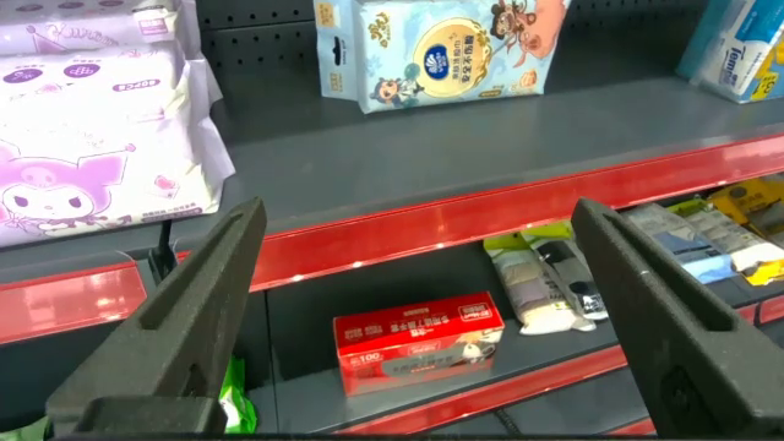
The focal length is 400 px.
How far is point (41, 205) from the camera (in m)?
0.262
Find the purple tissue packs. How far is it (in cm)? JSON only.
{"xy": [86, 135], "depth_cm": 24.2}
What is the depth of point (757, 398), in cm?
6.3
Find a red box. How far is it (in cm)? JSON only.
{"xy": [417, 341], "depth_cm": 55.1}
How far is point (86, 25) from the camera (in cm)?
33.5
